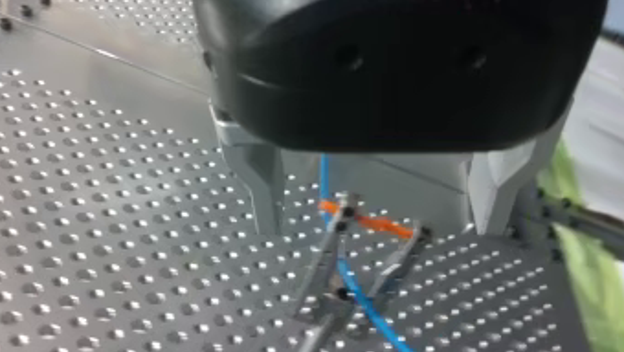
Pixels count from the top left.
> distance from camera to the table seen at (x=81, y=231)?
34.3 cm
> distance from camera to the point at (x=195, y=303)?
32.9 cm
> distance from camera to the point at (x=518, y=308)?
41.1 cm
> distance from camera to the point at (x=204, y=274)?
34.7 cm
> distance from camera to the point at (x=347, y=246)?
40.5 cm
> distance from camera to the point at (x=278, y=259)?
37.8 cm
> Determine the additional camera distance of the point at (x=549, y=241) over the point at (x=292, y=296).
13.8 cm
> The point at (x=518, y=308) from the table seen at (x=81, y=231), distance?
30.9 cm
